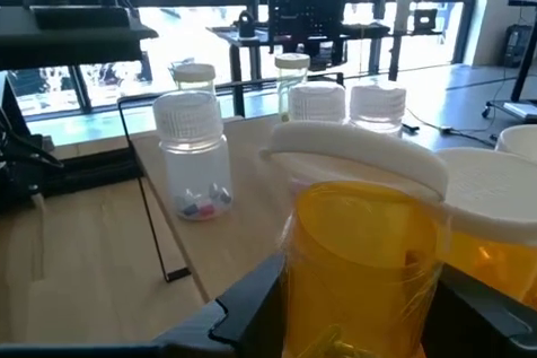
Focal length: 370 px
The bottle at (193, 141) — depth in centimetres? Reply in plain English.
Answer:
Roughly 17.7cm.
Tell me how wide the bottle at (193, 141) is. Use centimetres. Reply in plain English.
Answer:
Somewhere near 3.1cm.
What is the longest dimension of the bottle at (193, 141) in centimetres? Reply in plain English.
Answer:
It comes to about 6.7cm.
